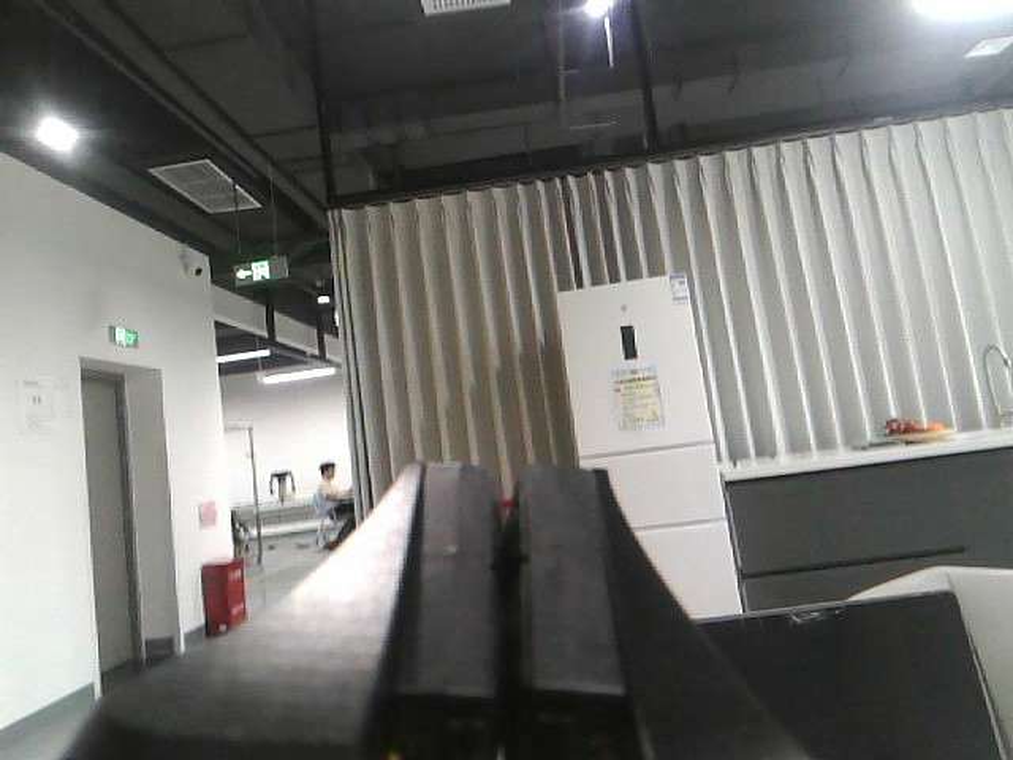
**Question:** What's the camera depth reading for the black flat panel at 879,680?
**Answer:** ~0.813 m

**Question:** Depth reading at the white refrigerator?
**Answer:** ~3.412 m

